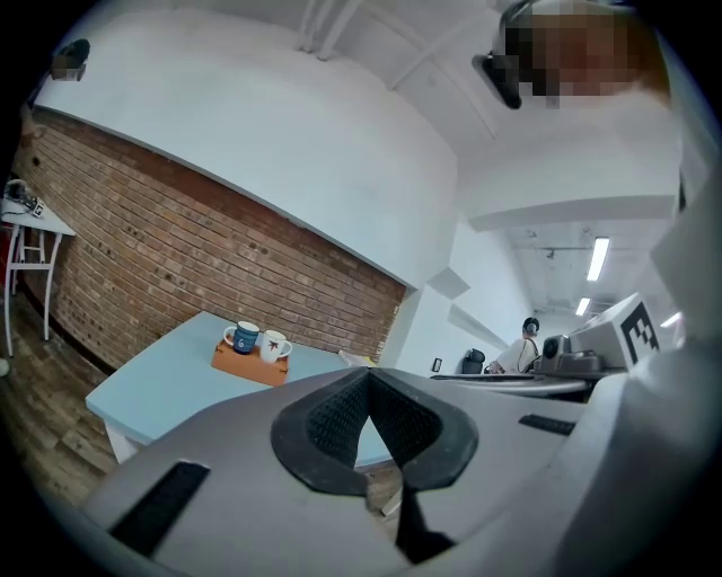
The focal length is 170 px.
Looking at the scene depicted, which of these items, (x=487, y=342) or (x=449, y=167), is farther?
(x=487, y=342)

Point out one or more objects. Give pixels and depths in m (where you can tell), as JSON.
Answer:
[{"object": "orange tray", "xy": [248, 363], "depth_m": 0.450}, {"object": "brick wall", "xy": [203, 248]}]

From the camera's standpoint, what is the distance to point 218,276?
750 millimetres

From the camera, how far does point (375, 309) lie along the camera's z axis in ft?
4.132

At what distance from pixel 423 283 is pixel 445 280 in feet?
0.552

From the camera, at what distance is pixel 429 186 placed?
1.281m

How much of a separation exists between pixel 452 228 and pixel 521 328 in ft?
13.049

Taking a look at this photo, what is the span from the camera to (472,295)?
169.2cm

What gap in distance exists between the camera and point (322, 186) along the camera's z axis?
86.1cm

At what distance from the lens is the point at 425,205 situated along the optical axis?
1.261 m

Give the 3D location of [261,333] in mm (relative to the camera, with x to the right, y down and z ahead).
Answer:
(-596, 265, 878)

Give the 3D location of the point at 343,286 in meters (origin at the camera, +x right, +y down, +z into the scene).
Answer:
(-0.139, -0.003, 1.122)

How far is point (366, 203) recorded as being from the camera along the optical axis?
39.42 inches

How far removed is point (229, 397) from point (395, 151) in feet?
5.402

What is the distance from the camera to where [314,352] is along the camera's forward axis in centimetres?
97.5

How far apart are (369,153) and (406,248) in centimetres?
71.7

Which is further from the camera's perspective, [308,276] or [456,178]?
[456,178]

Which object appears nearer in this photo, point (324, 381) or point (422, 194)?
point (324, 381)
